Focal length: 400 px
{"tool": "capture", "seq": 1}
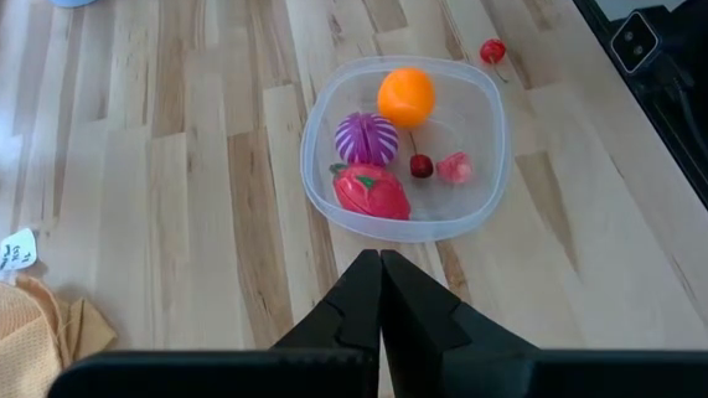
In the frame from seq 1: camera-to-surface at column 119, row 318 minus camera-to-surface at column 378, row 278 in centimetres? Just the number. 26.2
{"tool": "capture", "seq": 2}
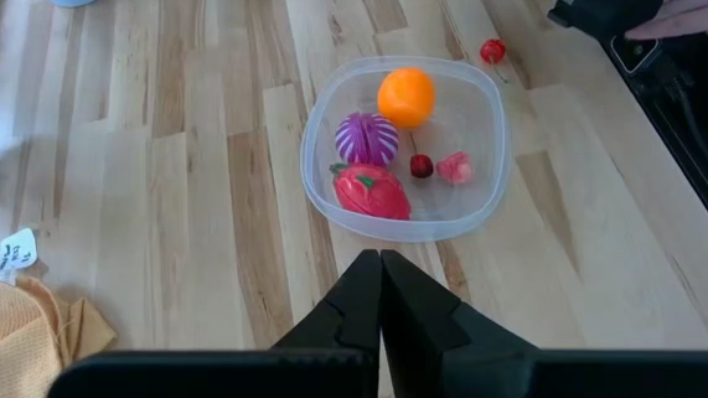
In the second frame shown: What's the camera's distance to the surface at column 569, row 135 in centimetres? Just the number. 37.8
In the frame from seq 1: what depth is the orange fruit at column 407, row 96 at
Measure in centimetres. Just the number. 36.0
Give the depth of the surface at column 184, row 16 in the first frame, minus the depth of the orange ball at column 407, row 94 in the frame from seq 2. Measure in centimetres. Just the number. 13.3
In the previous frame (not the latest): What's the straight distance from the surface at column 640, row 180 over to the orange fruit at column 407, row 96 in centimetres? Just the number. 21.8
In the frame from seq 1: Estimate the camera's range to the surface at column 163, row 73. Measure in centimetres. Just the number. 45.9
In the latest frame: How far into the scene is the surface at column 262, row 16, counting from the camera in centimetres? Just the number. 48.2
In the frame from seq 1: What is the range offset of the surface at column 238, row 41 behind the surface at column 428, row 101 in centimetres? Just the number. 10.2
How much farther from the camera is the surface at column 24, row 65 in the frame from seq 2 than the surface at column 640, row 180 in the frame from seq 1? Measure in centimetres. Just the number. 13.5
